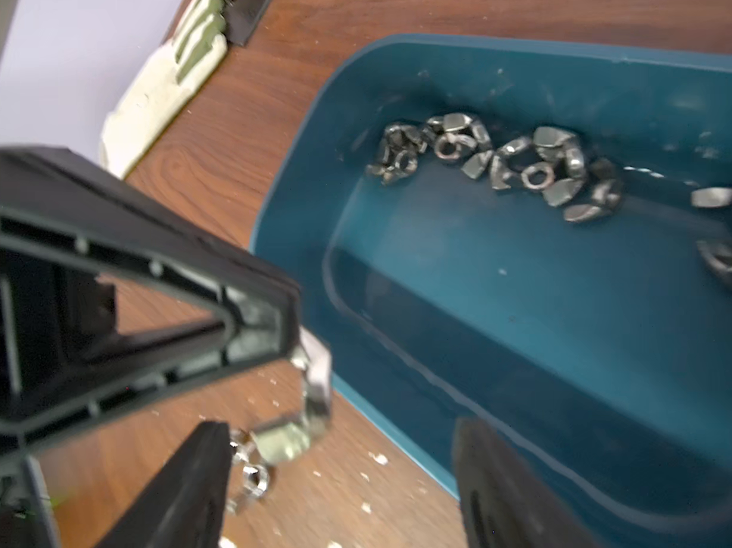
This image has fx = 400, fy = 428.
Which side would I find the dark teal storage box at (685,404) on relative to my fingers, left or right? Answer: Right
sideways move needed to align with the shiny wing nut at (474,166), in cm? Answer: Right by 8.5 cm
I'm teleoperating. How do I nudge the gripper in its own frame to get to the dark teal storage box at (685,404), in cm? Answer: Right by 14.0 cm, then down by 4.3 cm, then forward by 4.8 cm
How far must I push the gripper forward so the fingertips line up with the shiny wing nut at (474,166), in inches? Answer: About 6.2 in
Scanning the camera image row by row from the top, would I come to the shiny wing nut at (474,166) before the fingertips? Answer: Yep
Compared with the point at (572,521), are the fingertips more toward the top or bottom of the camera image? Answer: Top
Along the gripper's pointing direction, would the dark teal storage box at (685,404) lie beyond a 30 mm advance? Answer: Yep
